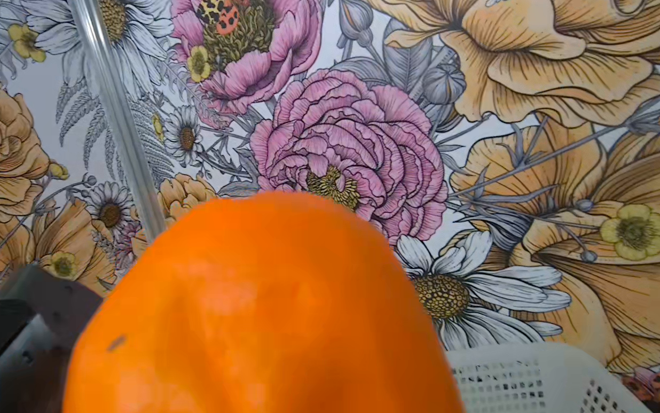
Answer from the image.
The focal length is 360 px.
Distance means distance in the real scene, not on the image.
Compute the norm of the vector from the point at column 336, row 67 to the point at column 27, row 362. 51 cm
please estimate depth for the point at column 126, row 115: 76 cm
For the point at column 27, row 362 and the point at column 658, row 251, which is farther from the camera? The point at column 658, row 251
